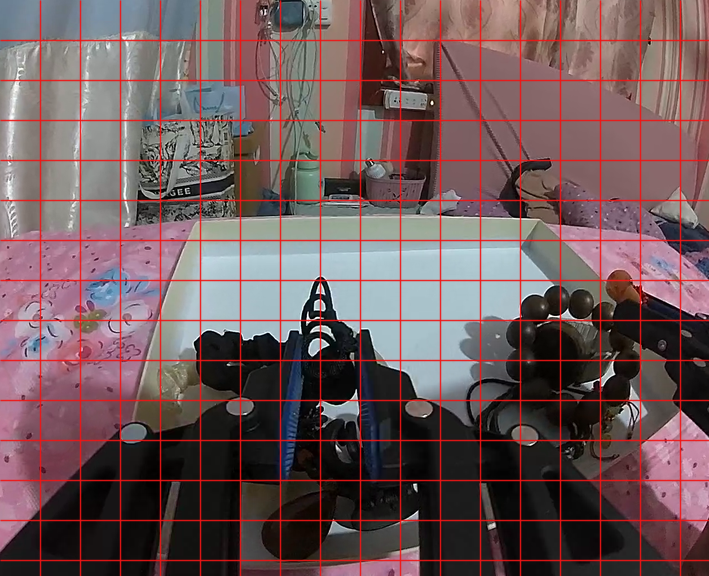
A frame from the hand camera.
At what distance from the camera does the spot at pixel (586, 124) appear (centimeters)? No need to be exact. roughly 108 centimetres
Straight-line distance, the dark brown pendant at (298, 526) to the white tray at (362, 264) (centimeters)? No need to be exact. roughly 21 centimetres
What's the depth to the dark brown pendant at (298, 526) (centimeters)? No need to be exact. roughly 11 centimetres
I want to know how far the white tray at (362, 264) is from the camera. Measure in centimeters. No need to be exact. roughly 29 centimetres
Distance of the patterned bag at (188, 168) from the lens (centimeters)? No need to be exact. roughly 64 centimetres
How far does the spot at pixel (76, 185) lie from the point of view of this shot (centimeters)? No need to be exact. roughly 42 centimetres
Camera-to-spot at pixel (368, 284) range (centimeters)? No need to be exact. roughly 27 centimetres
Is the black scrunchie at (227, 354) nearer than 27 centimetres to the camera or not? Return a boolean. true
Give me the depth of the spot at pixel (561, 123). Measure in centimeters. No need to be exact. roughly 106 centimetres
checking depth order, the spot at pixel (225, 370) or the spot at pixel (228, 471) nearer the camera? the spot at pixel (228, 471)
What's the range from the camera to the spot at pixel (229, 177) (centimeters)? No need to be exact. roughly 74 centimetres
